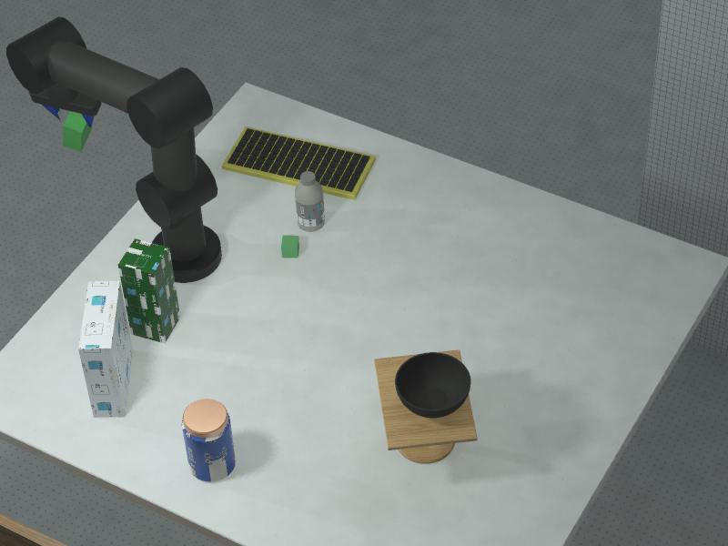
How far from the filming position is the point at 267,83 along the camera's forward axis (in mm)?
5276

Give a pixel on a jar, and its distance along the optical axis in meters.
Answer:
(208, 439), 3.228 meters

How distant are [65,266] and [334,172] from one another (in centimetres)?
121.5

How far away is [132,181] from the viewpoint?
5.01 meters

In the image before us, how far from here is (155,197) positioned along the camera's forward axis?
3.51 m

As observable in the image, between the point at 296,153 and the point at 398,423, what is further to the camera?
the point at 296,153

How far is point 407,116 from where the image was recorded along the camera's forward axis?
16.926 feet

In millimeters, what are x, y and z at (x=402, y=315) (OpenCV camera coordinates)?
(76, 83, 3583)

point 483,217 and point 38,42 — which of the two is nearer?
point 38,42

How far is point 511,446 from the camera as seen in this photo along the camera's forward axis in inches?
132.11

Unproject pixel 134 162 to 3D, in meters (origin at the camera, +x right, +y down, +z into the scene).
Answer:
(-0.638, -0.307, 5.066)

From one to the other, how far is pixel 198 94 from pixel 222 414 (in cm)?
59.5

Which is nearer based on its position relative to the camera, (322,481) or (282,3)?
(322,481)

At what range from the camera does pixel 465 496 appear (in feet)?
10.77

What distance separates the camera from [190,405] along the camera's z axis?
325.9 cm

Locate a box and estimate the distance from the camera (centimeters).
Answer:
(106, 348), 328.6 centimeters

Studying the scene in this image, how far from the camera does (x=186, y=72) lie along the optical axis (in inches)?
132.93

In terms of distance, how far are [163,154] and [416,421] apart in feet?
2.31

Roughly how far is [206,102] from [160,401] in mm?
572
